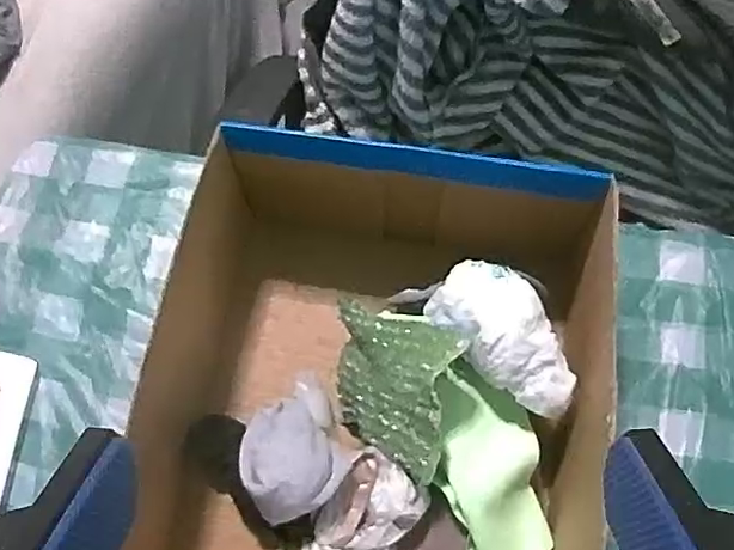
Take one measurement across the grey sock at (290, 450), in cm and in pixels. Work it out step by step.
Real size ≈ 6.0 cm
Edges: (263, 405), (324, 504)
Size in pixels = √((324 - 263)² + (504 - 405)²) = 116 px
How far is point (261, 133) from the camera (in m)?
0.403
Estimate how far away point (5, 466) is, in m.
0.420
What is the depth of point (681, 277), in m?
0.471
